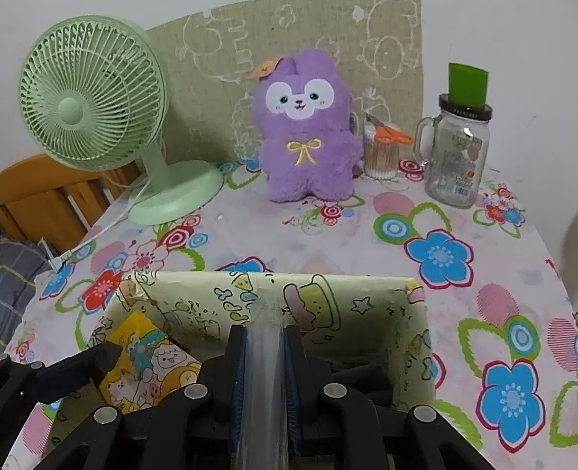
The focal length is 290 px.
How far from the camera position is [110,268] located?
13.44 inches

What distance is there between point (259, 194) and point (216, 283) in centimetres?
26.7

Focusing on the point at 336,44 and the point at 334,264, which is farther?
the point at 336,44

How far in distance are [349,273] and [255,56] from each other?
13.92 inches

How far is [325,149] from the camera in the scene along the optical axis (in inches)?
13.93

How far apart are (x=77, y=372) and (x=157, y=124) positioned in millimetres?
287

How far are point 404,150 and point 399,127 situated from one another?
4.2 centimetres

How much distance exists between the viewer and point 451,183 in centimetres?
33.3

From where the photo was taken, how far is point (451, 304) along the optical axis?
24.4 cm

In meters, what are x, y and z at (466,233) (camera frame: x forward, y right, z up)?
(0.313, 0.219, 0.006)

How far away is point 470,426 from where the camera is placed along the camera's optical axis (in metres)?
0.16

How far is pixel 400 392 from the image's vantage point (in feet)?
0.42

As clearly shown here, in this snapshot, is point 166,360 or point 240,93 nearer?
point 166,360

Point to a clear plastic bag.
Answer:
(261,406)

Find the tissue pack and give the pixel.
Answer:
(142,363)

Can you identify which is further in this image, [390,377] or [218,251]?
[218,251]

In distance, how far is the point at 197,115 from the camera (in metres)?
0.47

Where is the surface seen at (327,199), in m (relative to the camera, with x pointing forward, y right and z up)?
(0.386, 0.052, 0.047)

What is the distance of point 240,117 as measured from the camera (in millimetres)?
471

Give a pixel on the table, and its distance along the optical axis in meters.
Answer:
(313, 240), 0.336 meters
